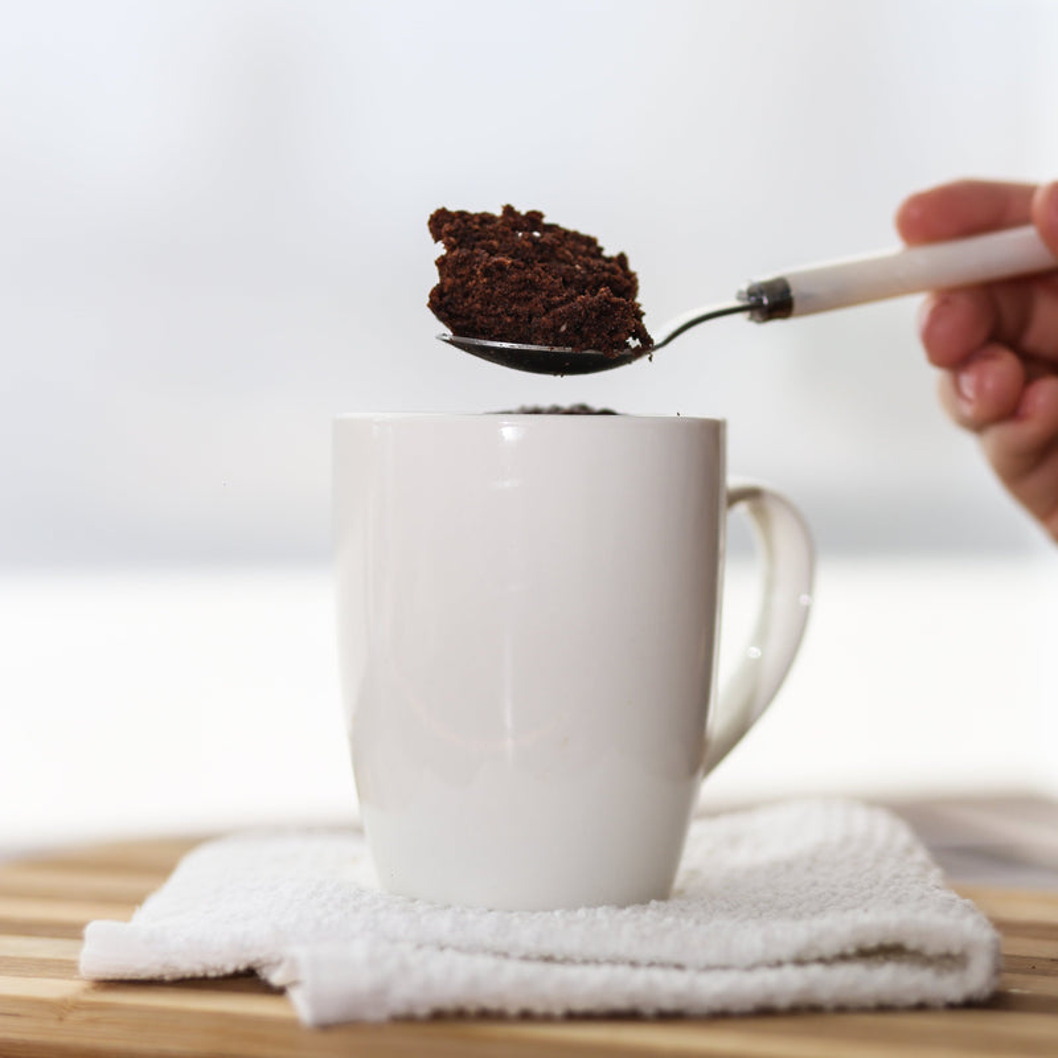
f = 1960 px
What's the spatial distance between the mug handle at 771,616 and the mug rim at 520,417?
Somewhere around 9.6 cm.
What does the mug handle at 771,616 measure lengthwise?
It measures roughly 6.7 cm.
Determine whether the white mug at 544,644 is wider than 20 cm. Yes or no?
No.
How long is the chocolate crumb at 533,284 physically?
Roughly 5.5 cm at its longest.
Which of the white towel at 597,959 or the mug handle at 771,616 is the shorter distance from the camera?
The nearer one is the white towel.
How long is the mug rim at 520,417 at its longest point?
Estimated 8.1 cm.
